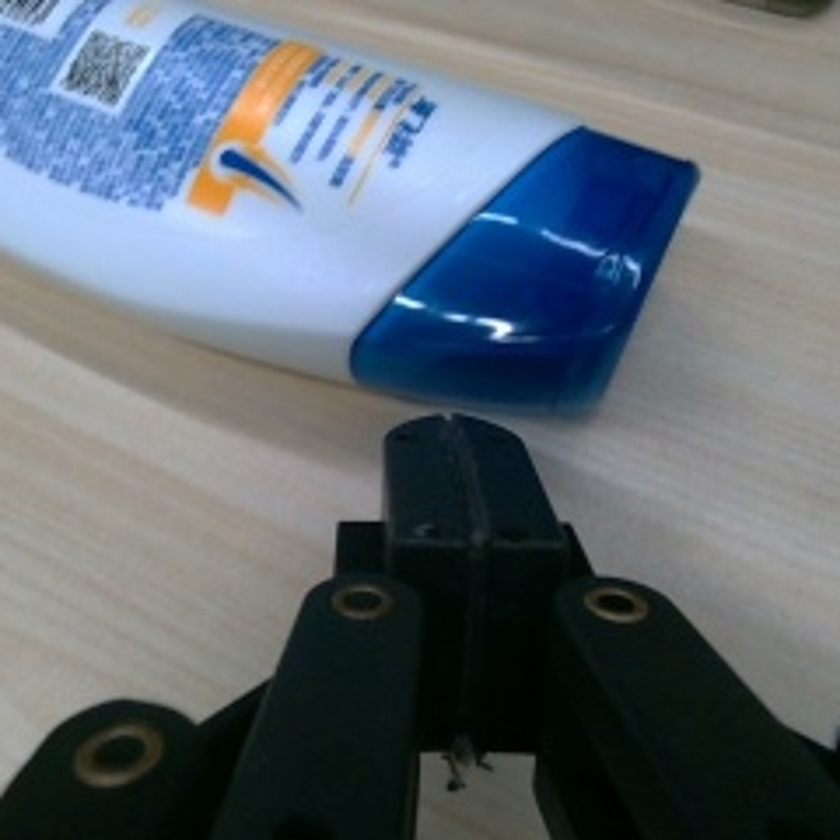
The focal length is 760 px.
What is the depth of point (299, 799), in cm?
4.9
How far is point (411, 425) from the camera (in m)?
0.106
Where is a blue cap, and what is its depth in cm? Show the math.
Location: (526, 278)
Opposite edges: (448, 239), (634, 320)
Apparent size = sqrt((634 - 448)^2 + (320 - 239)^2) = 203 px
Physical size: about 2.9 cm
Depth = focal length * physical size / apparent size = 760 * 2.9 / 203 = 10.9 cm
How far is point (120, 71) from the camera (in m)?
0.124
